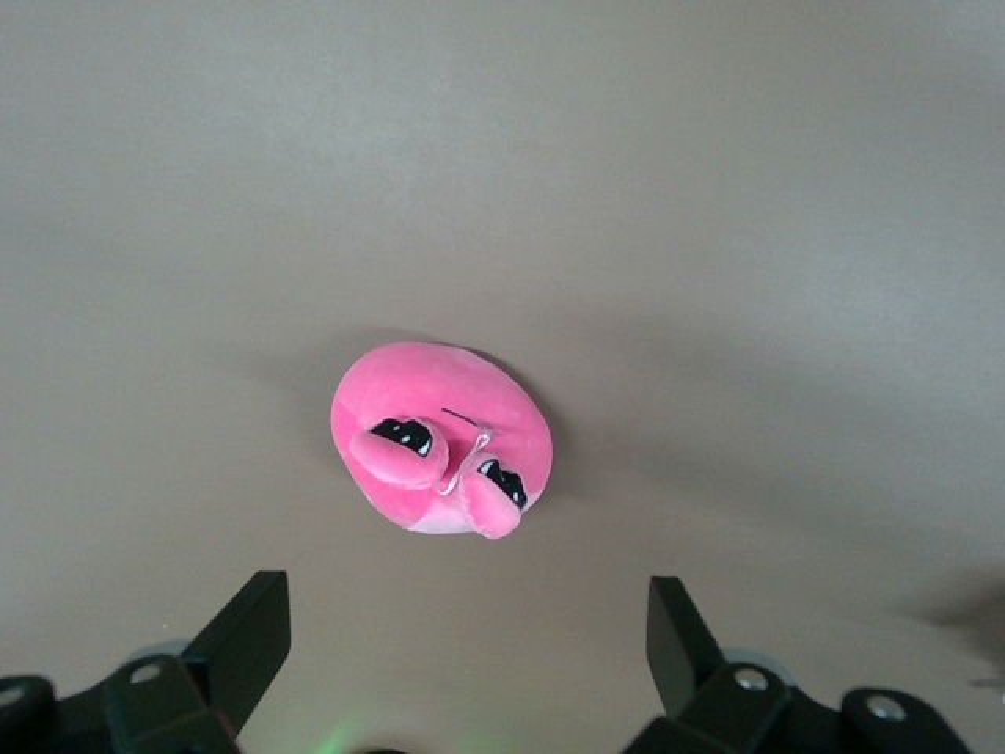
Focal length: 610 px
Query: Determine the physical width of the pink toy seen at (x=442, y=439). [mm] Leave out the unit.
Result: 183
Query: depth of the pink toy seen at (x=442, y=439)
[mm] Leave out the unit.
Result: 414
